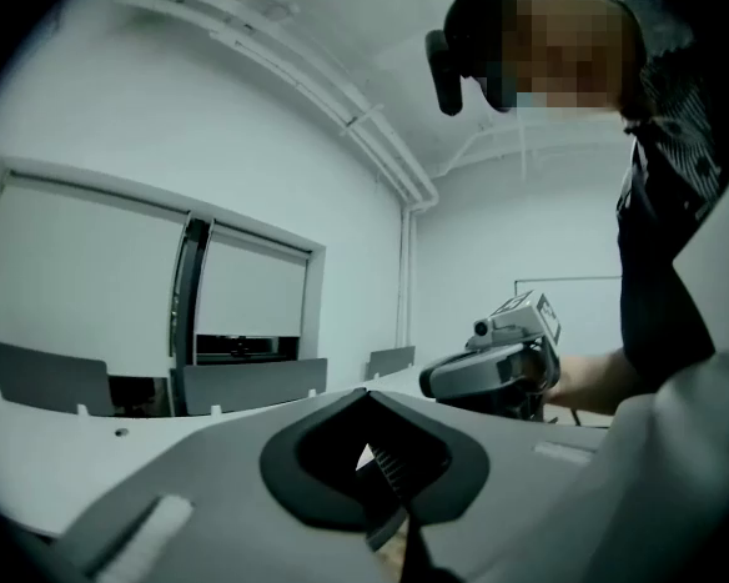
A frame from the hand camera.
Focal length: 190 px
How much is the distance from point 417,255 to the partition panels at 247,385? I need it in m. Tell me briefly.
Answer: The direct distance between point 417,255 and the partition panels at 247,385 works out to 2.26 meters.
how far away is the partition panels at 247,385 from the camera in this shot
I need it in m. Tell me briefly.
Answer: The distance between the lens and the partition panels at 247,385 is 0.79 meters.
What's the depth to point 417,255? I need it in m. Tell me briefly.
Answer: The camera sees point 417,255 at a depth of 2.39 meters.
